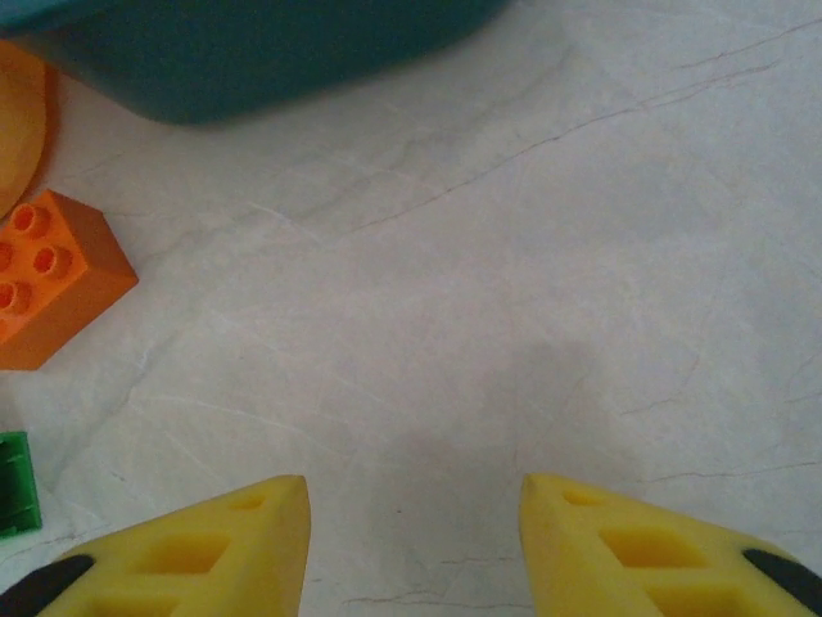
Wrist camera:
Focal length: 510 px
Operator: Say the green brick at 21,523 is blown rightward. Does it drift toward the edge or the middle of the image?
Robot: the middle
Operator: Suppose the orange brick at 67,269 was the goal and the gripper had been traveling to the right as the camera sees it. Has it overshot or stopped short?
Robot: overshot
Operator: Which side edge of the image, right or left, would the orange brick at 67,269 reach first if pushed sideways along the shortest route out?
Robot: left
